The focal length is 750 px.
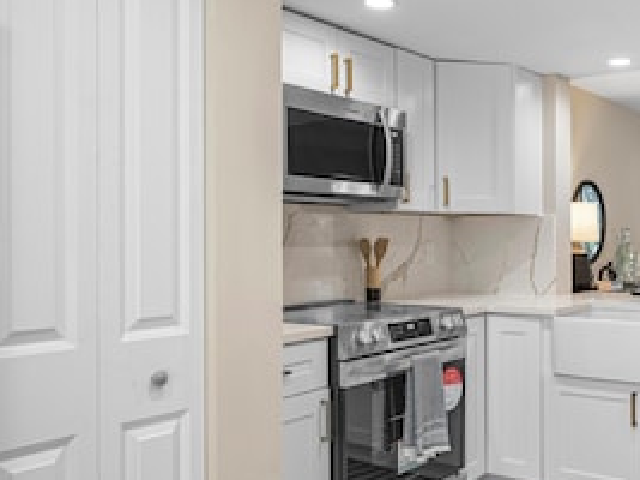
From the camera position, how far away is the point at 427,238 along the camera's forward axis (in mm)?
4194

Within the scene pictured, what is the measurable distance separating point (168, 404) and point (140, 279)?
292 millimetres

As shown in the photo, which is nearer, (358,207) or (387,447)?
(387,447)

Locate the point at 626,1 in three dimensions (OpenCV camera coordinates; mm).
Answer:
(1188, -927, 2776)

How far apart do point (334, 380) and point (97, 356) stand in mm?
1178

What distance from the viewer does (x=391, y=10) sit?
3.04m

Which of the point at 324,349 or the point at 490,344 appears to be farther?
the point at 490,344

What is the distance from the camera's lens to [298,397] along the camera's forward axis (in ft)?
8.55

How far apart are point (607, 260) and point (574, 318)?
2548 millimetres

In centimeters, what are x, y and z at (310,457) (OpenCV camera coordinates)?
(-2, 75, 265)

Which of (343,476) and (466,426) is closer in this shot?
(343,476)

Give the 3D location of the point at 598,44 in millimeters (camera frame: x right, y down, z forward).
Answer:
(1317, -927, 3411)

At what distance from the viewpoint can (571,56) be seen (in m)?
3.66

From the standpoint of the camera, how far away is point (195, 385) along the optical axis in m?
1.84

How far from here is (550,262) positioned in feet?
13.5

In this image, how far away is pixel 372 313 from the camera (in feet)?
10.4

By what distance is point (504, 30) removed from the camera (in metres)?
3.24

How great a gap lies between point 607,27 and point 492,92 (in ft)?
2.54

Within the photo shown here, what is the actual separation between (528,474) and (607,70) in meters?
2.20

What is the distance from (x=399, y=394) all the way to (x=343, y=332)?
0.43m

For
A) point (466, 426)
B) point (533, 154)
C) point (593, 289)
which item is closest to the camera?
point (466, 426)

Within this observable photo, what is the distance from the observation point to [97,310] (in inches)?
65.6

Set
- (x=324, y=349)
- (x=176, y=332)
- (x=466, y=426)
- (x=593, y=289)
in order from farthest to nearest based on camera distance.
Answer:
1. (x=593, y=289)
2. (x=466, y=426)
3. (x=324, y=349)
4. (x=176, y=332)
